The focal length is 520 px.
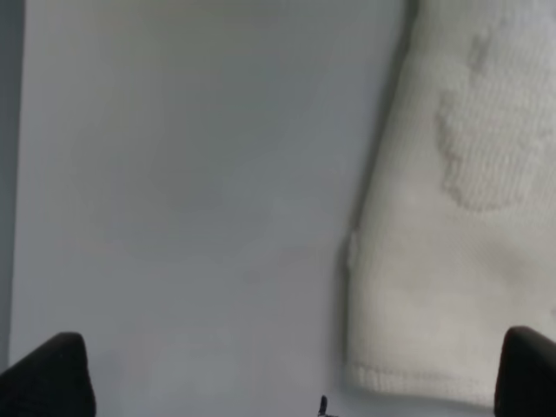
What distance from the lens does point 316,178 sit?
0.147 m

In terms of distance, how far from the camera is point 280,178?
147 millimetres

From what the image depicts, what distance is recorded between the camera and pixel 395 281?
0.143 meters

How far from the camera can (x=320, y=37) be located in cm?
14.1

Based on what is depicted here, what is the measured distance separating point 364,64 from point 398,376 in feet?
0.277

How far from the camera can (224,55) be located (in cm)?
14.2

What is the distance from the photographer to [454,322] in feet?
0.478

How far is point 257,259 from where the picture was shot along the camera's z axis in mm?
151

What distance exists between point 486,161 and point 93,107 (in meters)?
0.107

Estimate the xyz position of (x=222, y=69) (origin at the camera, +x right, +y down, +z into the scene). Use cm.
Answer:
(-1.5, -3.9, 14.3)

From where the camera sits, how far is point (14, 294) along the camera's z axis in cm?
15.5

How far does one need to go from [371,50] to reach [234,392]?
0.347ft

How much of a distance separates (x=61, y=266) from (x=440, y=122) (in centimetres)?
11.3

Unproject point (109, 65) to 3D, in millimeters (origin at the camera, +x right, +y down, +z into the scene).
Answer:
(-46, -40, 144)

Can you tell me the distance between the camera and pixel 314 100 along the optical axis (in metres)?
0.143

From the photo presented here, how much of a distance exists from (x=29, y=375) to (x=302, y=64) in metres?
0.099

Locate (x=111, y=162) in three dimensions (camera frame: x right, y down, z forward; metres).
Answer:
(-0.046, -0.014, 0.148)

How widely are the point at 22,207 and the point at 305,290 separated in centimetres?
8.5
